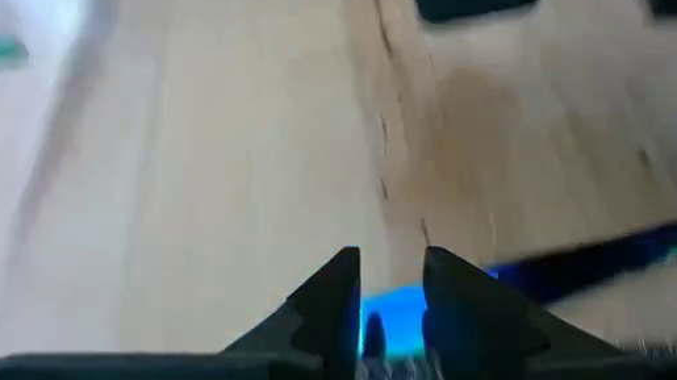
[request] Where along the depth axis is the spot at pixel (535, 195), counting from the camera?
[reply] roughly 148 mm
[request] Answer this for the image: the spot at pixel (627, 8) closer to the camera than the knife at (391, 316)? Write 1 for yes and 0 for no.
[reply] 0
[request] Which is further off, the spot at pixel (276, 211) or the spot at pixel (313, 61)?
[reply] the spot at pixel (313, 61)
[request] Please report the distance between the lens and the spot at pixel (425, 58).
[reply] roughly 183 mm
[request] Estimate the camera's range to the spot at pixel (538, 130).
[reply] roughly 160 mm
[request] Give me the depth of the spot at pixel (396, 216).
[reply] roughly 150 mm
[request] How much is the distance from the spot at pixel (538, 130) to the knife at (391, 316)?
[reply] roughly 91 mm
